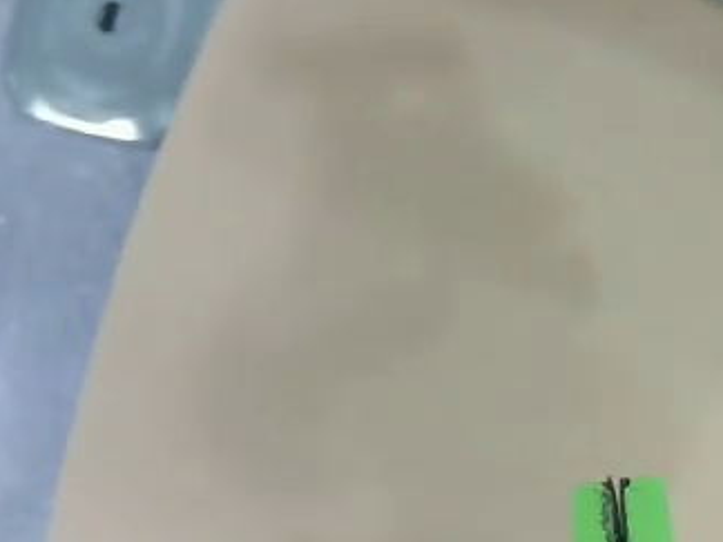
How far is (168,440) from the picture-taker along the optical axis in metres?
0.375

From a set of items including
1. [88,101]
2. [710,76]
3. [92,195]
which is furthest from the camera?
[92,195]

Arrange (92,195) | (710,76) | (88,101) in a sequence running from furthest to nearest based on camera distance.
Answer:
(92,195)
(88,101)
(710,76)

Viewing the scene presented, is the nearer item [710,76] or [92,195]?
[710,76]

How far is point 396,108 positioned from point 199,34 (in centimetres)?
57.4

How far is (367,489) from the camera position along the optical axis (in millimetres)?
365

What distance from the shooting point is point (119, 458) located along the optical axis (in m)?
0.380

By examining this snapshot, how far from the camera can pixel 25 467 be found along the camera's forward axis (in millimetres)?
1435

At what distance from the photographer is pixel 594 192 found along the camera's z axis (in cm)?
32.7

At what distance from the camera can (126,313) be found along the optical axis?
1.202 ft

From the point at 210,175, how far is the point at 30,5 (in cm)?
66.2

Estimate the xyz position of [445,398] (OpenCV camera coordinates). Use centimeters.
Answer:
(3.6, 5.6, 35.2)

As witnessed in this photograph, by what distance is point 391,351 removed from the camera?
35.1 cm

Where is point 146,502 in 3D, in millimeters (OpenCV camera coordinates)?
(-110, 112, 383)

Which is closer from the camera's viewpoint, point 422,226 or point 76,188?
point 422,226

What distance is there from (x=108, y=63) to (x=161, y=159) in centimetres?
57.5

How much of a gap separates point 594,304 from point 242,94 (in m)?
0.176

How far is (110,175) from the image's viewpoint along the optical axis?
1298 millimetres

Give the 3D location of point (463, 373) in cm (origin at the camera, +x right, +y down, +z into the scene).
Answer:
(4.4, 4.5, 34.9)

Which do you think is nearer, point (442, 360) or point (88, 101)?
point (442, 360)

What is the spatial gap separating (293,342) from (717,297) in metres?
0.189

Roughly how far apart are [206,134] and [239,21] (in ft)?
0.166

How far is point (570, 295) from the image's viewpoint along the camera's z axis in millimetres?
336
